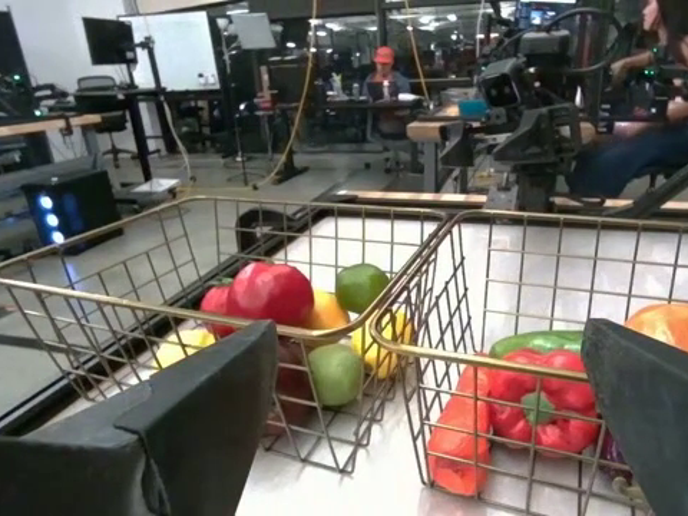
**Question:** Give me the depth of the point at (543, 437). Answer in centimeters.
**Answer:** 28.1 centimeters

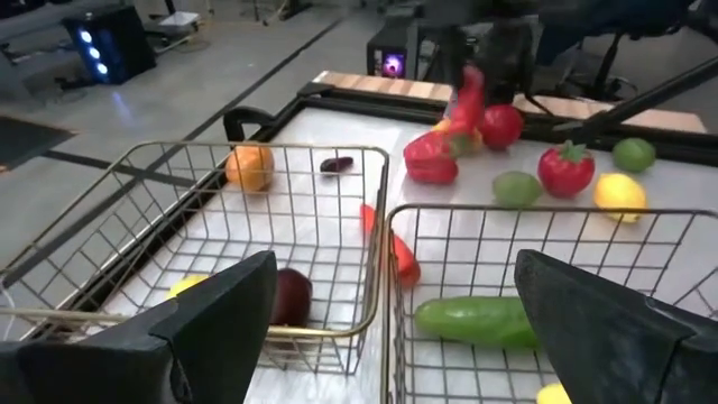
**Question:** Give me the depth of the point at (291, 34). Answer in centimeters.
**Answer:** 400.7 centimeters

